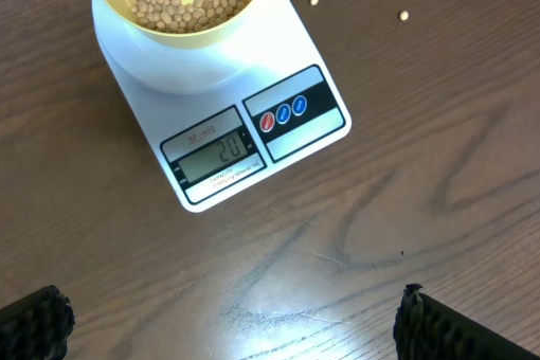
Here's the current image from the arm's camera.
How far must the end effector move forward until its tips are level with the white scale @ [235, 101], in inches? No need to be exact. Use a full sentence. The gripper's remaining advance to be level with the white scale @ [235, 101] is 8 in.
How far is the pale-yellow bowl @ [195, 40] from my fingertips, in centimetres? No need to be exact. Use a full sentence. From the end effector fingertips to the pale-yellow bowl @ [195, 40] it is 18 cm.
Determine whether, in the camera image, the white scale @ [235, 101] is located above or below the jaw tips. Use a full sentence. In the camera image, the white scale @ [235, 101] is above the jaw tips.
